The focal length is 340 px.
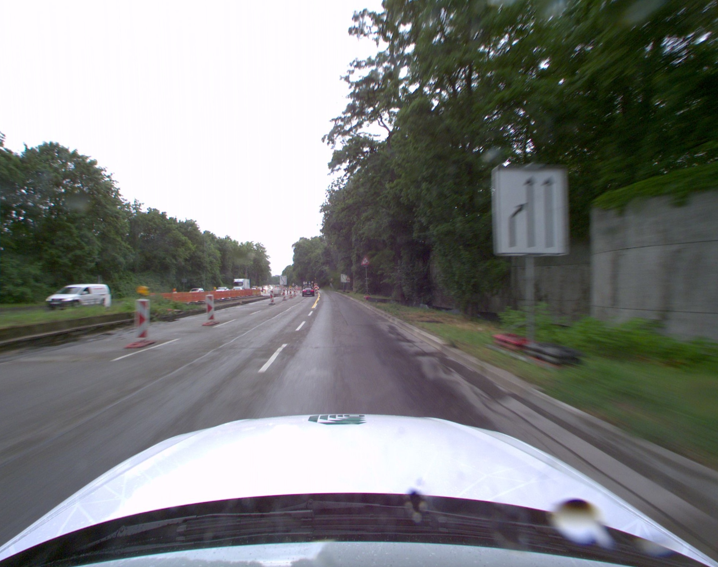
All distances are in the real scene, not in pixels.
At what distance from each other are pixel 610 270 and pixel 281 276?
5568cm

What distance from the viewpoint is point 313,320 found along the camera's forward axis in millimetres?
14904

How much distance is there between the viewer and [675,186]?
8261 millimetres

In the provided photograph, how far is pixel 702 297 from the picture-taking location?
26.4ft

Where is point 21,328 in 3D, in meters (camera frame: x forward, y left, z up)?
(9.33, 9.94, -1.29)

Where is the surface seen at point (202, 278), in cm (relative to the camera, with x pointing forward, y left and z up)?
(6263, 2973, 103)

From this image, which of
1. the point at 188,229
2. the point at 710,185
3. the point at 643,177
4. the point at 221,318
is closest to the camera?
the point at 710,185

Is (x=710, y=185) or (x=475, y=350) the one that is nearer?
(x=475, y=350)

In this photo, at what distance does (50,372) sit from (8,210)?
36959 mm

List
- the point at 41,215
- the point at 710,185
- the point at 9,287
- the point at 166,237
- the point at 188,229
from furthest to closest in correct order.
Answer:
1. the point at 188,229
2. the point at 166,237
3. the point at 41,215
4. the point at 9,287
5. the point at 710,185

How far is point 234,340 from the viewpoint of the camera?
9.76 m

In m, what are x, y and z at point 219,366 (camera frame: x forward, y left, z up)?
(6.47, 2.73, -1.59)

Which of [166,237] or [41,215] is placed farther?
[166,237]

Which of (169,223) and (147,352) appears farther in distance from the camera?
(169,223)

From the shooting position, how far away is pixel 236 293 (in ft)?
155

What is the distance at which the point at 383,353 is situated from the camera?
7.67 metres

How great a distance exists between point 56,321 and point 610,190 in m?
18.5

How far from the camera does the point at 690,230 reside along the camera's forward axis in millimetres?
8190

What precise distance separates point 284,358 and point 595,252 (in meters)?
9.48

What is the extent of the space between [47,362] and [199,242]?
65292 mm

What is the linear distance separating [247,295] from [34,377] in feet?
160

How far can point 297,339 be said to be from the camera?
387 inches

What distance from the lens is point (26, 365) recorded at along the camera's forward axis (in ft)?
21.6
